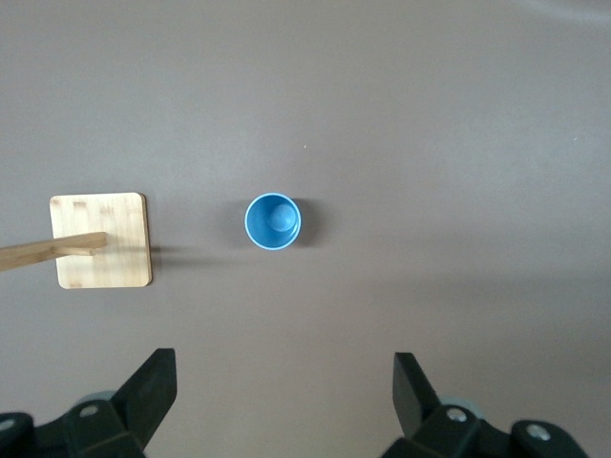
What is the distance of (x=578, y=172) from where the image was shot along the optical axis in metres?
0.594

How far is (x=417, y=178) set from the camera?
0.603m

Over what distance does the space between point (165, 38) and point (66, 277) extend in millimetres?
434

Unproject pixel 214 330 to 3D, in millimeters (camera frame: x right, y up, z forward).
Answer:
(-164, -170, 643)

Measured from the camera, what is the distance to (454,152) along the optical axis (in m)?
0.597

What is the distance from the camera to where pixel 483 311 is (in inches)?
24.54

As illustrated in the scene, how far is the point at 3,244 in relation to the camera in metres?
0.639

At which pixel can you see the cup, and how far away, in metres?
(274,219), 0.612 metres

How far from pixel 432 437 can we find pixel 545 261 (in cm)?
62.9

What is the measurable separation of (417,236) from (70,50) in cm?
64.7

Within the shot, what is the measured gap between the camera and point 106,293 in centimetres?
64.2

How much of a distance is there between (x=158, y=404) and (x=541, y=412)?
0.728 meters

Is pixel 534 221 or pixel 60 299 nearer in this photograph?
pixel 534 221

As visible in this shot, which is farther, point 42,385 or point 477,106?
point 42,385

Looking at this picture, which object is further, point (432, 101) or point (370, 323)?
point (370, 323)

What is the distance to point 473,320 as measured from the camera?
62.5cm

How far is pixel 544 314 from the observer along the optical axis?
620mm

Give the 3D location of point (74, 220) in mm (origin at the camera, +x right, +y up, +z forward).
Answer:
(-394, 21, 620)
